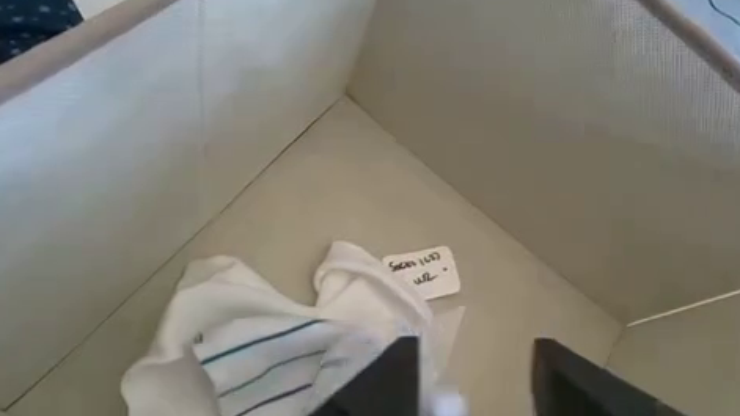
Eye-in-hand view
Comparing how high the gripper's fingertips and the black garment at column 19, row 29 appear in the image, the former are lower.
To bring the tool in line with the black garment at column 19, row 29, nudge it left.
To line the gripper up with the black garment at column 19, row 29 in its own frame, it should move 256 millimetres to the left and 86 millimetres up.
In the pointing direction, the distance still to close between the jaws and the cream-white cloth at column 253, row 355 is 139 millimetres.
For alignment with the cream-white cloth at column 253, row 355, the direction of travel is left.
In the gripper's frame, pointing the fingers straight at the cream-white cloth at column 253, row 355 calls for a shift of 104 millimetres to the left and 78 millimetres down.
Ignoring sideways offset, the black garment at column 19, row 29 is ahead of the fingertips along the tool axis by 238 millimetres.
